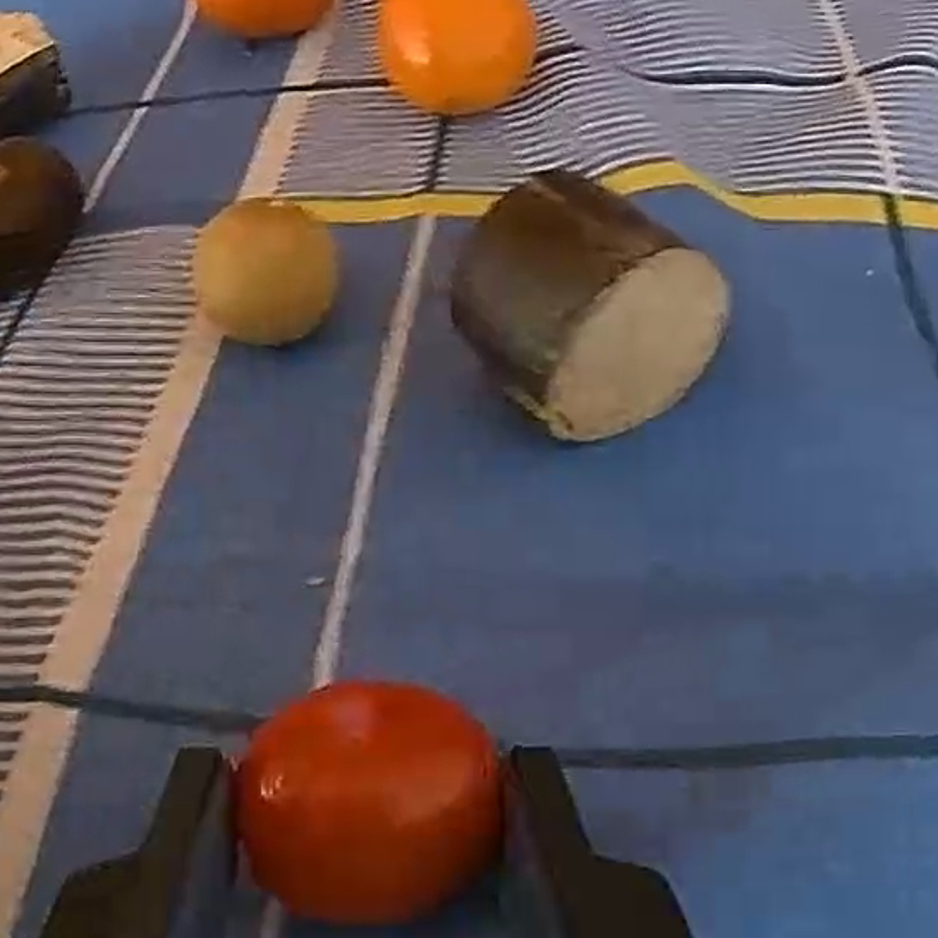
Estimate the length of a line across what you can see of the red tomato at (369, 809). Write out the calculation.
Actual span ≈ 2.8 cm
Edges: (369, 682), (369, 923)
Span in pixels = 923 - 682 = 241 px
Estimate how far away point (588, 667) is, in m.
0.14
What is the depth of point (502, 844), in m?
0.12
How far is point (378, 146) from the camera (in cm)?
21.8
